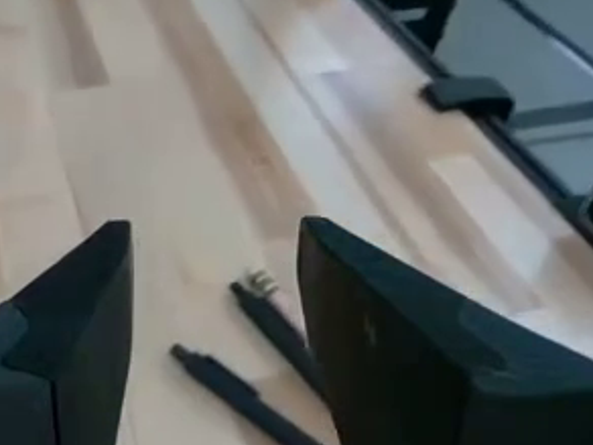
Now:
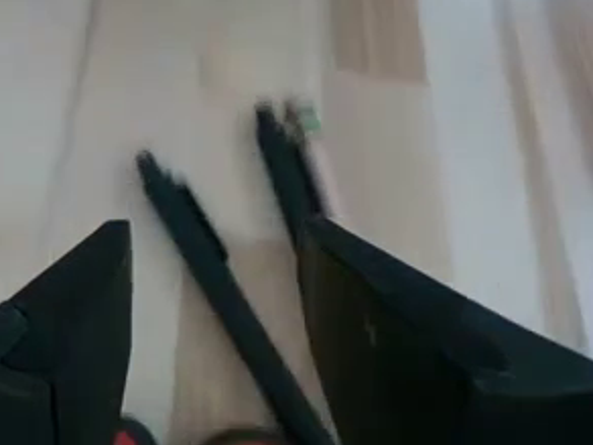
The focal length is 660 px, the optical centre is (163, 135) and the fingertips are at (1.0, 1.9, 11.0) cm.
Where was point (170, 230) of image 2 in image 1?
[212, 389]
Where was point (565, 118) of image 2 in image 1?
[418, 215]
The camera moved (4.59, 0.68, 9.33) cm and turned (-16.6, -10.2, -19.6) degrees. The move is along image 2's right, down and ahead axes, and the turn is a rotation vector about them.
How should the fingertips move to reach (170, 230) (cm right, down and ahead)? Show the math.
Match in image 1: (212, 389)
Lens distortion: small
Corrected for the turn = (212, 389) rotated by (16.6, 10.2, 19.6) degrees = (271, 213)
Shift in x = 271 - 170 = 101 px
Pixels from centre = 271 - 163 = 108 px
Depth = (focal length × move right - pixels from centre × move ahead) / shift = (660 × 4.59 - 108 × 9.33) / 101 = (3029.4 - 1007.64) / 101 = 2021.76 / 101 = 20.0 cm
Right of the camera = (x - centre x) × depth / focal length = (170 - 163) × 20.0 / 660 = 0.2 cm
Down from the camera = (y - centre y) × depth / focal length = (230 - 135) × 20.0 / 660 = 2.9 cm
Offset = (right, down, depth) - fingertips = (0.2, 2.9, 20.0) - (1.0, 1.9, 11.0) = (-0.8, 1.0, 9.0) cm
Between the fingers? no
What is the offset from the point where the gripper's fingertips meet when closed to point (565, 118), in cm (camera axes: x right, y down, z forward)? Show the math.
Match in image 1: (418, 215)
Lens distortion: small, but the shift is too small to rely on once the turn is undone
Depth by eye ≈ 25.7 cm
Right of the camera ≈ 15.8 cm
Down from the camera ≈ -0.7 cm
Offset = (right, down, depth) - fingertips = (15.8, -0.7, 25.7) - (1.0, 1.9, 11.0) = (14.8, -2.6, 14.7) cm
Between the fingers? no
